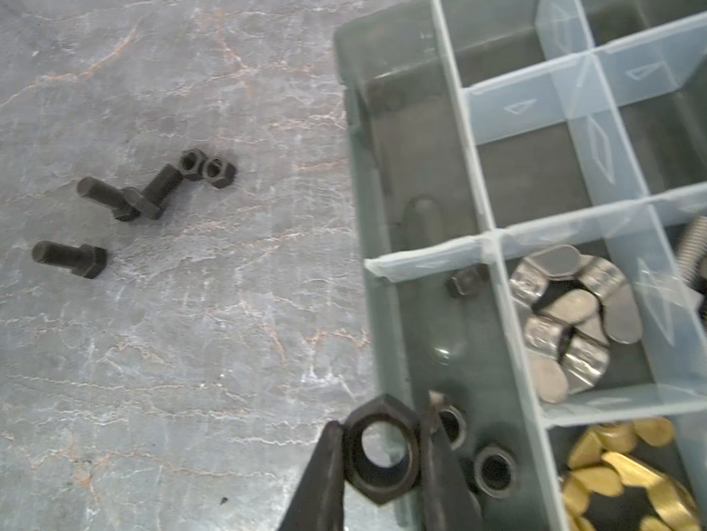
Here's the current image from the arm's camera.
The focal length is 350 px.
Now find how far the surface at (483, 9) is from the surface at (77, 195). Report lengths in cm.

Approximately 36.2 centimetres

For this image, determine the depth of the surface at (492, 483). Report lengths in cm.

Approximately 17.7 centimetres

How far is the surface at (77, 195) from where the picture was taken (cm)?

Approximately 33.1 centimetres

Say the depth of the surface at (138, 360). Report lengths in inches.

Approximately 10.7 inches

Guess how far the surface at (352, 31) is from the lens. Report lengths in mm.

Approximately 212 millimetres

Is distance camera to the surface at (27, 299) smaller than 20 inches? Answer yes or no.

Yes

